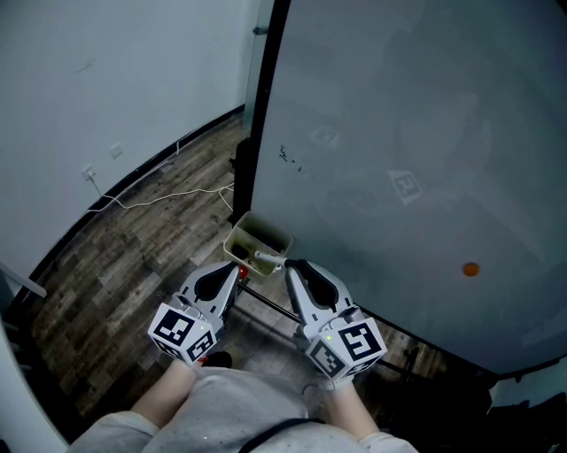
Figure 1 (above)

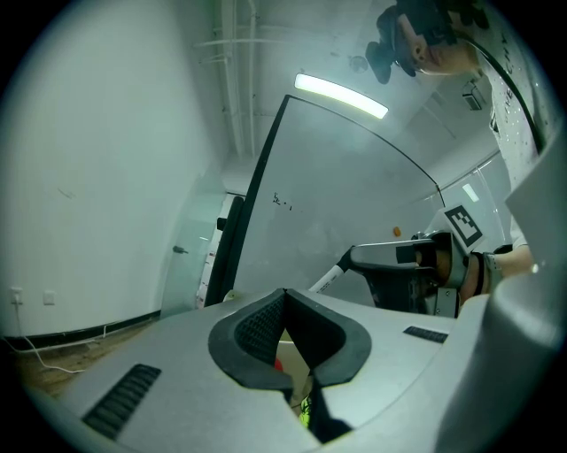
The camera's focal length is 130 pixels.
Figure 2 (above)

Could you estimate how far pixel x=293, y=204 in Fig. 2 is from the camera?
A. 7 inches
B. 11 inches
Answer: B
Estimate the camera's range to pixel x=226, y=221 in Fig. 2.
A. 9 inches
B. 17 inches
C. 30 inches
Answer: A
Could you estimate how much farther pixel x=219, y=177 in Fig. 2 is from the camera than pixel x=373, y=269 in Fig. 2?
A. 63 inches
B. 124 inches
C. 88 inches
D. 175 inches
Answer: C
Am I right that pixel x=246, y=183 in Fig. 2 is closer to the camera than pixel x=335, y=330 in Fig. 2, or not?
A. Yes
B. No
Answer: B
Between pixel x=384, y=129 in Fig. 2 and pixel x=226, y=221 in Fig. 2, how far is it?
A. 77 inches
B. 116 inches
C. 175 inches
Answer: B
